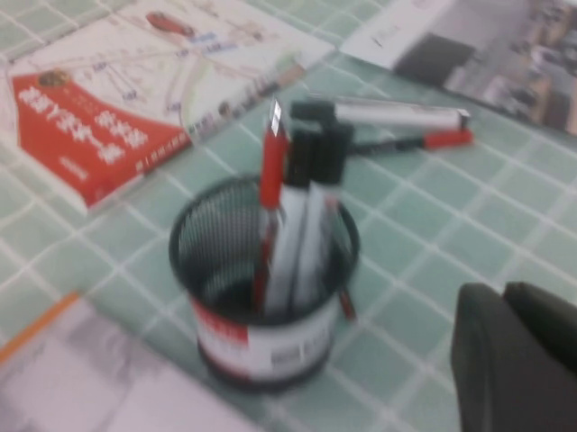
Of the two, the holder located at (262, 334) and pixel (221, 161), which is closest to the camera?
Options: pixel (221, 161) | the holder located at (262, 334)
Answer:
the holder located at (262, 334)
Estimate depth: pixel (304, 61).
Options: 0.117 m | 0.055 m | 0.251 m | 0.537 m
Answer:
0.537 m
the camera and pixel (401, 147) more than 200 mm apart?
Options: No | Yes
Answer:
Yes
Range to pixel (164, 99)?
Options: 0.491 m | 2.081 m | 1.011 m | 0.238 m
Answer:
0.491 m
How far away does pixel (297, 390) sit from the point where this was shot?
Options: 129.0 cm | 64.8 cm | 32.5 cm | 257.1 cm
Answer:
32.5 cm
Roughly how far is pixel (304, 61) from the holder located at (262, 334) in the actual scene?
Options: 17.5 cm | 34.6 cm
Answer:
34.6 cm
